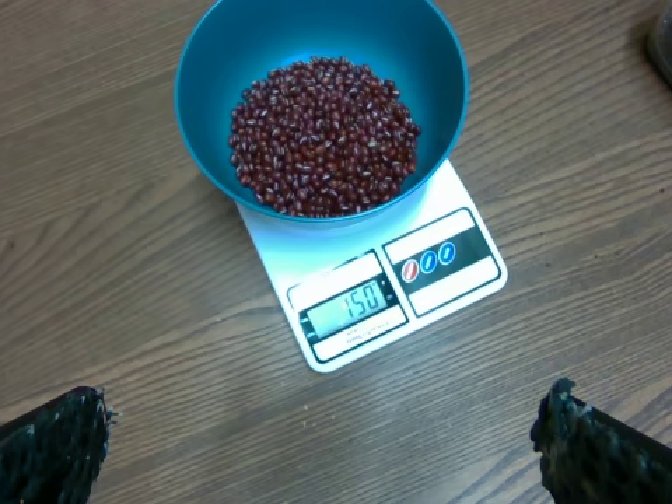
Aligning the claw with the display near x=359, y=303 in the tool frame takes 22 millimetres right and 96 millimetres down.
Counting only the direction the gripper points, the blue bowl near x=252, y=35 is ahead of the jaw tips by 266 millimetres.
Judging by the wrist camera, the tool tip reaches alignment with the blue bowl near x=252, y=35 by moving up.
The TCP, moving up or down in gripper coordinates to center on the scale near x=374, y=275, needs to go 80 millimetres down.
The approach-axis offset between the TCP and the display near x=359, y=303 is 195 millimetres.
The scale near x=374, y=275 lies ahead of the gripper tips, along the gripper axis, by 205 millimetres.
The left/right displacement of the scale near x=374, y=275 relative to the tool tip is 32 millimetres right.
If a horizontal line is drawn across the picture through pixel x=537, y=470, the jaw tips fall above it.
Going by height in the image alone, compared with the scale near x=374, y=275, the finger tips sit lower.
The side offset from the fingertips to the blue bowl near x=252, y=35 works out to 50 millimetres left.
